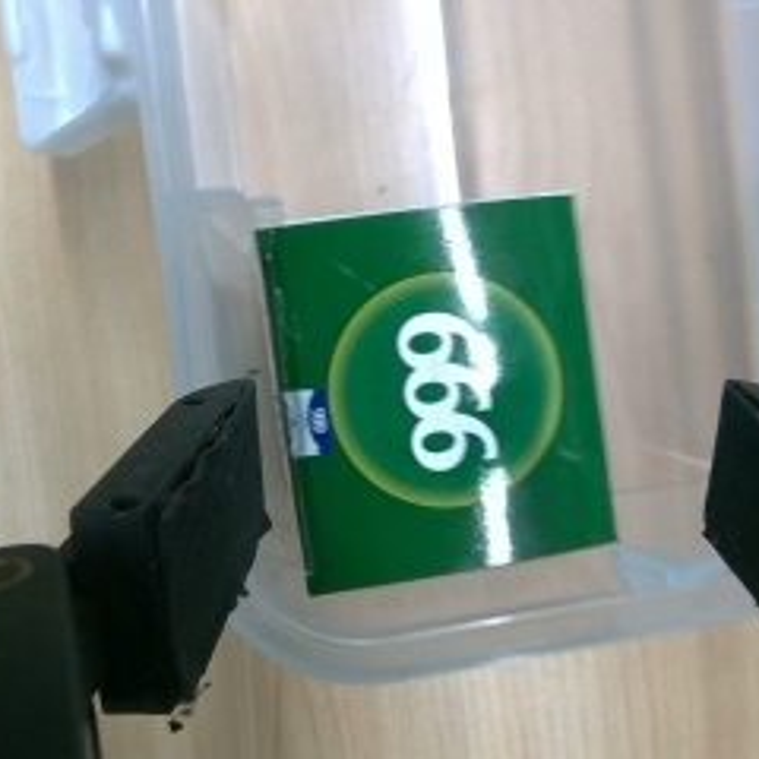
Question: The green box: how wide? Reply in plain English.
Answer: The green box measures 7.2 centimetres across.

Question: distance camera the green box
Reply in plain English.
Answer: The range from the camera to the green box is 15.8 centimetres.

